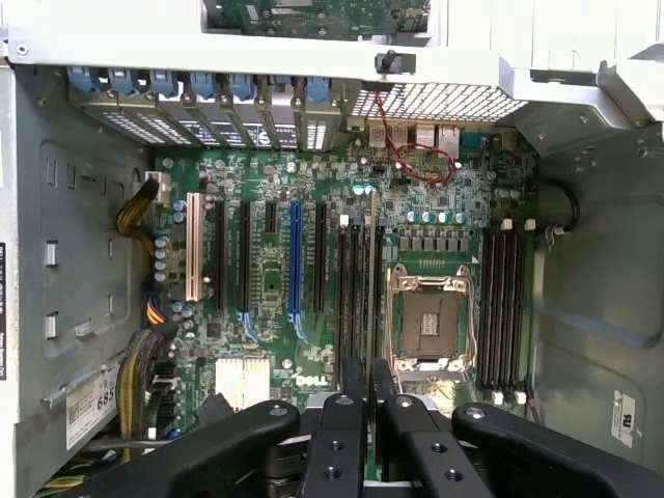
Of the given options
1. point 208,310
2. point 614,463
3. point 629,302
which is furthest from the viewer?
point 208,310

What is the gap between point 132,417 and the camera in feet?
0.866

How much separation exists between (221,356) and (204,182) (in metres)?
0.146

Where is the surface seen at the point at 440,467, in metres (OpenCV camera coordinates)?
(0.021, 0.040, 0.077)

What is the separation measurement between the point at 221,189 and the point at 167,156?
5.1 cm

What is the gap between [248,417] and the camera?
9.8 centimetres

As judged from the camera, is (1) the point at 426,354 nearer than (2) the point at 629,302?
No

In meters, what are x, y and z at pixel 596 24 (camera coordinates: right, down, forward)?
(0.244, -0.211, 0.371)

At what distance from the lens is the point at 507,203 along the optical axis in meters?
0.351

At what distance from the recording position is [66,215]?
226 mm

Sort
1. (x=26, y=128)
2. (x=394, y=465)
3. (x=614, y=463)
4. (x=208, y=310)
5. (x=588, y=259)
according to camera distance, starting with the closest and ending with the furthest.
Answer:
(x=614, y=463)
(x=394, y=465)
(x=26, y=128)
(x=588, y=259)
(x=208, y=310)

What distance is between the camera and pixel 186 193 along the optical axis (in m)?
0.335

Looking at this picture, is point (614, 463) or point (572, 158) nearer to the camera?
point (614, 463)

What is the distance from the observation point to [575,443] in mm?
87

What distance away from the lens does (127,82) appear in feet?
0.682

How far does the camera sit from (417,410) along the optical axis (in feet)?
0.349

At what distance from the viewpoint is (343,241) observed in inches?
13.42

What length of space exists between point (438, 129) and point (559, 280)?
157 millimetres

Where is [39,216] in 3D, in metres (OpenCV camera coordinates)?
(-0.146, -0.019, 0.203)

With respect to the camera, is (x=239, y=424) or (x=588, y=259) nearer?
(x=239, y=424)

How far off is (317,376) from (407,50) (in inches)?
10.19

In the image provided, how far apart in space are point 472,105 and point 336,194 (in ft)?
0.441

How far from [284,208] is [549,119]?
0.201 m
